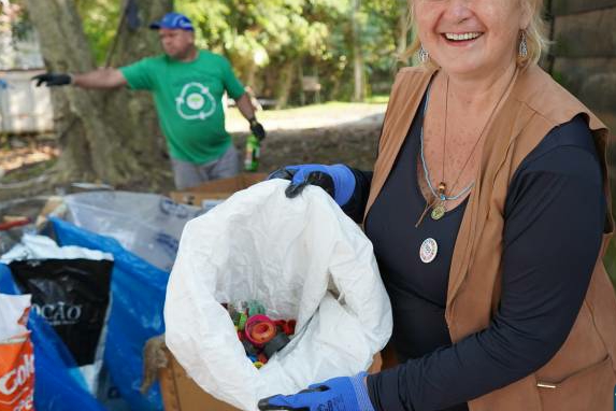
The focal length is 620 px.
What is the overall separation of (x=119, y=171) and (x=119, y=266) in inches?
166

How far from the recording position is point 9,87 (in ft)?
37.9

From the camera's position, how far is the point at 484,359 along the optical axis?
3.95 ft

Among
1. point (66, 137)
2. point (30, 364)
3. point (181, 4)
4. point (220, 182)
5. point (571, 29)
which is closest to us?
point (30, 364)

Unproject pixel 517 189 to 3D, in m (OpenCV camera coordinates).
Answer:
(0.40, -0.03, 1.14)

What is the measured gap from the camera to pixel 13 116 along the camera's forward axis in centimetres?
1166

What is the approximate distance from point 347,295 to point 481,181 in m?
0.41

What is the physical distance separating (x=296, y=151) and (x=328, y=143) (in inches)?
27.2

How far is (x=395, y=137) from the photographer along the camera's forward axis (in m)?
1.58

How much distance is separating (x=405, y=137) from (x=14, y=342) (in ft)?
4.60

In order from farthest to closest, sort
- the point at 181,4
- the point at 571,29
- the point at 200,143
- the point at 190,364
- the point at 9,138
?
the point at 181,4, the point at 9,138, the point at 200,143, the point at 571,29, the point at 190,364

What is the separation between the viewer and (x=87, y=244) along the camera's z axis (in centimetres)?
304

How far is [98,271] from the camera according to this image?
110 inches

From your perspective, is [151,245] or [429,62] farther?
[151,245]

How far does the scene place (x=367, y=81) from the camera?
18898mm

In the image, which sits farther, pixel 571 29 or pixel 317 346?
pixel 571 29

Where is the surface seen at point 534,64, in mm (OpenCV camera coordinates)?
(512, -319, 1356)

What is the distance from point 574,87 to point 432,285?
2.36m

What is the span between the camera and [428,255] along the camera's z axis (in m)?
1.38

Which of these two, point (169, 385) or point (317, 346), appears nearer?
point (317, 346)

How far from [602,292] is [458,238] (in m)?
0.38

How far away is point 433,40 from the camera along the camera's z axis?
53.5 inches

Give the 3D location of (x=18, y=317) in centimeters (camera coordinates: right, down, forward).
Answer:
(-94, 37, 218)
